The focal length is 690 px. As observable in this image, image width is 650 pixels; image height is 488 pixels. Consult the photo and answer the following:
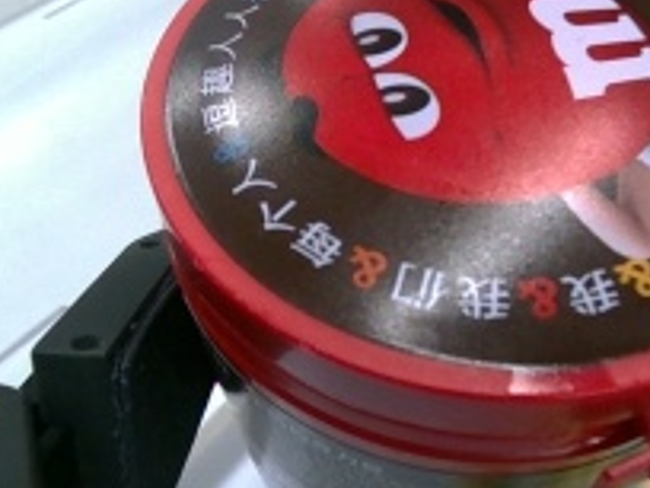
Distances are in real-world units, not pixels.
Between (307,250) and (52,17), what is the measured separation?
11.92 inches

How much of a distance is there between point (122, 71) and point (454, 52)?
10.26 inches

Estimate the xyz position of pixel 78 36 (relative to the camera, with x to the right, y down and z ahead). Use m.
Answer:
(-0.109, -0.092, 0.314)

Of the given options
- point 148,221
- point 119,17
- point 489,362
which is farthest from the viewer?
point 119,17

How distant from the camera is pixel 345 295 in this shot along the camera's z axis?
0.057m

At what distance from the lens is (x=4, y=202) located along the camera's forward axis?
10.48 inches

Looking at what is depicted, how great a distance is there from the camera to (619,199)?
6.2 cm

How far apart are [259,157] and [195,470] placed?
0.178m

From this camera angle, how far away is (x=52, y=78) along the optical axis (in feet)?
0.986

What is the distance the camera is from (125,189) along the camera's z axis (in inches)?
10.82

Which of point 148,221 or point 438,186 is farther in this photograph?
point 148,221

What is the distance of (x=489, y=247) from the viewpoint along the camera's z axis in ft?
0.195

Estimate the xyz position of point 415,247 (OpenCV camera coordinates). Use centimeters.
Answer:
(0.8, 0.0, 6.0)

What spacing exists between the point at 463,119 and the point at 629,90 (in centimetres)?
1.8

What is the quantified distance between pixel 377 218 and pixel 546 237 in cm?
1.5

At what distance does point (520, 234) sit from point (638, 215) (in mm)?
12

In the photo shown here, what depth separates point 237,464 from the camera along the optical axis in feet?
0.732

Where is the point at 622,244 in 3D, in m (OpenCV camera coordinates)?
(0.026, 0.000, 0.059)

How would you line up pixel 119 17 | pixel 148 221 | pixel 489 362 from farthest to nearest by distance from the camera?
pixel 119 17, pixel 148 221, pixel 489 362

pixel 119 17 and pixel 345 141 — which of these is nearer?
pixel 345 141

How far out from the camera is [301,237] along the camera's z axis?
61 millimetres

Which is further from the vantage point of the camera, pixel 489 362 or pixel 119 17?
pixel 119 17

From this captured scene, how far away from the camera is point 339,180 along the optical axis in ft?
0.211
